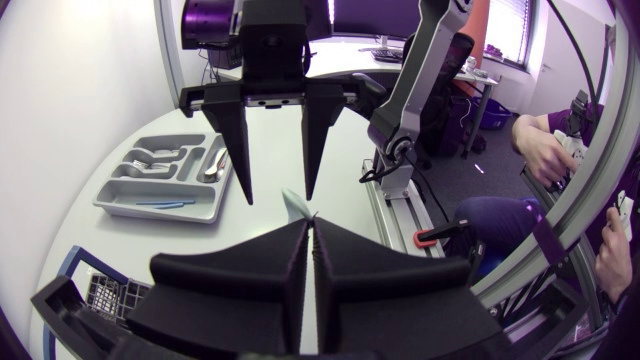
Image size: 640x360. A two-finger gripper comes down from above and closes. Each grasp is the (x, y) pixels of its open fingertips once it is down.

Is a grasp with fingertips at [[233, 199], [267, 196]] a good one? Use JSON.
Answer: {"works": true}

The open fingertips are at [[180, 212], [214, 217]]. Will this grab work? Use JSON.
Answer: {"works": false, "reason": "misses"}

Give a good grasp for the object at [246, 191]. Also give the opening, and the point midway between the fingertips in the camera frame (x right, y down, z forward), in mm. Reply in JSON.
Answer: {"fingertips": [[232, 196], [268, 198]], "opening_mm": 32, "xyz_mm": [-51, 29, 184]}

